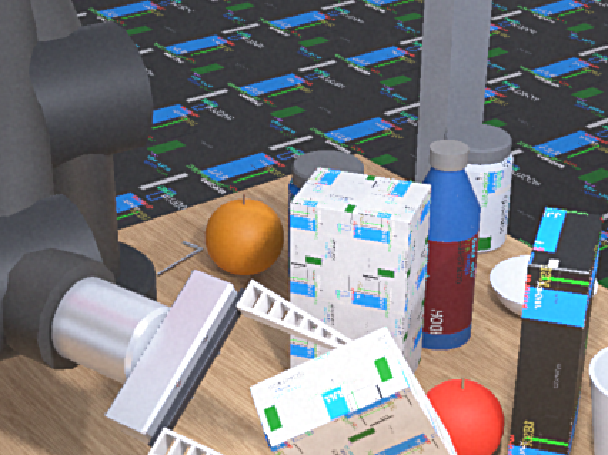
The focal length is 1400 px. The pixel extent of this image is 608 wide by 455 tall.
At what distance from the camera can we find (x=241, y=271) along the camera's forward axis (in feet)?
3.973

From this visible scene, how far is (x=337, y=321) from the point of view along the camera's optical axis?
1.045 meters

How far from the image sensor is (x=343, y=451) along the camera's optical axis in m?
0.795

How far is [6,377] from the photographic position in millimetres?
1090

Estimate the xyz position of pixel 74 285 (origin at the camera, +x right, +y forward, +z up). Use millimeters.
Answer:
(-151, 929, -39)

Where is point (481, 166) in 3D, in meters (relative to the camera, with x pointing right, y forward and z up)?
(0.156, 1.224, 0.054)

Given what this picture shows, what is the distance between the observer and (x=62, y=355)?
37.01 inches

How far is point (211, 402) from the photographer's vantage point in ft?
3.476

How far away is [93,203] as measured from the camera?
1.102m

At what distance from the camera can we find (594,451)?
0.975 m

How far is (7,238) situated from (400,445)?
31.1 centimetres

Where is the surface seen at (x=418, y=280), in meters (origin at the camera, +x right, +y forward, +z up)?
(0.087, 1.053, -0.040)

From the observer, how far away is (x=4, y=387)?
1078 mm
